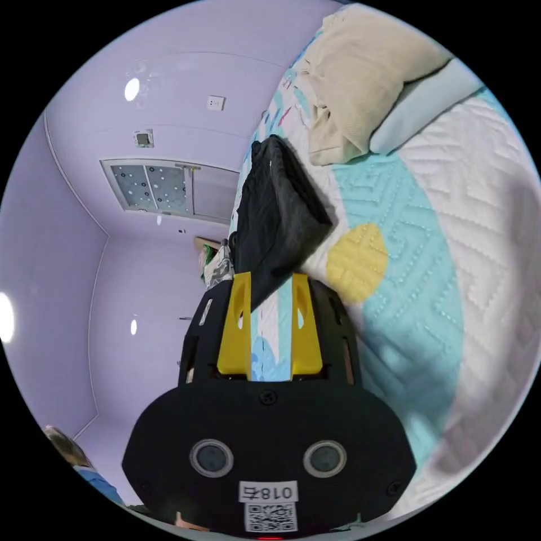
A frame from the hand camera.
1. Seen from the camera, which is farther off, the surface at x=174, y=323 or the surface at x=208, y=194?
The farther one is the surface at x=174, y=323.
2. Measure how much further back the surface at x=144, y=188 is relative to the surface at x=335, y=338.
It's 42.8 in farther away.
3. Which has the larger depth value, the surface at x=225, y=335 or the surface at x=210, y=174?
The surface at x=210, y=174 is the more distant one.
4. How far into the scene is the surface at x=149, y=390, counting from the camera?
About 63.0 in.
